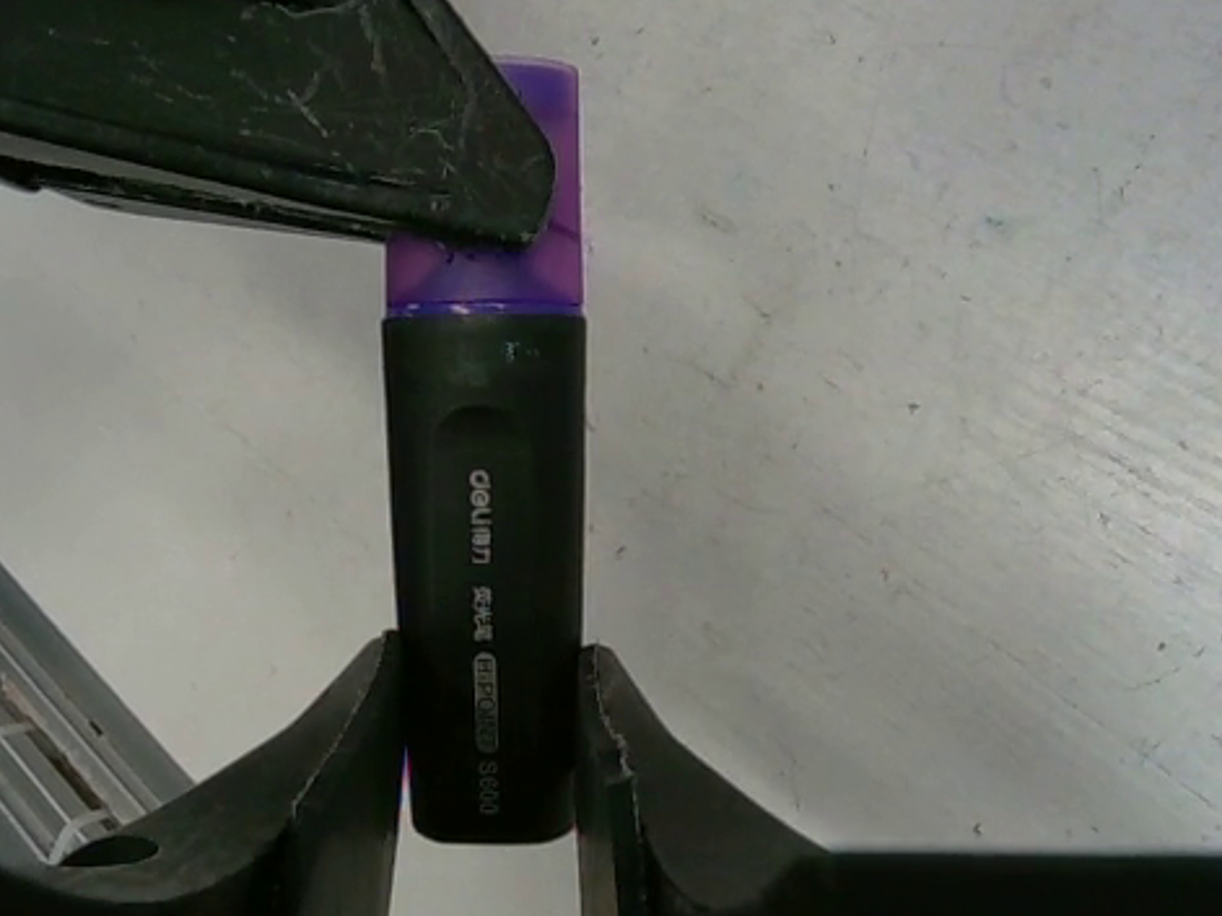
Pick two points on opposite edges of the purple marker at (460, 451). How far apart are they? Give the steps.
Physical size ≈ 2.6 cm
Edge pixels: (390, 451), (582, 451)
Size in pixels = 582 - 390 = 192 px
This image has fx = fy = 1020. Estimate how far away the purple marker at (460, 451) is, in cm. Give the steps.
Distance from the camera = focal length * physical size / size in pixels = 1020 * 2.6 / 192 = 13.8 cm
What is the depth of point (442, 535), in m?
0.135
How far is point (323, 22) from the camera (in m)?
0.117
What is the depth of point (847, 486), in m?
0.215
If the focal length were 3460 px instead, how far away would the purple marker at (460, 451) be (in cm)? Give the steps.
Distance from the camera = focal length * physical size / size in pixels = 3460 * 2.6 / 192 = 46.9 cm
